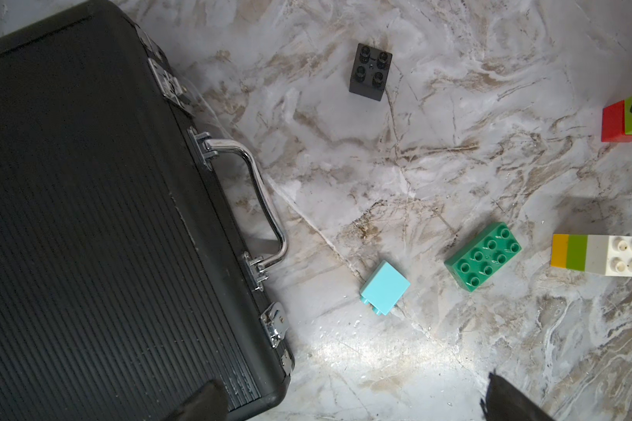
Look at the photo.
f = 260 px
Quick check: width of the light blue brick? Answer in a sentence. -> Measured across, the light blue brick comes to 34 millimeters.
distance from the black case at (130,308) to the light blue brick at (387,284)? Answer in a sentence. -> The Euclidean distance from the black case at (130,308) to the light blue brick at (387,284) measures 201 millimeters.
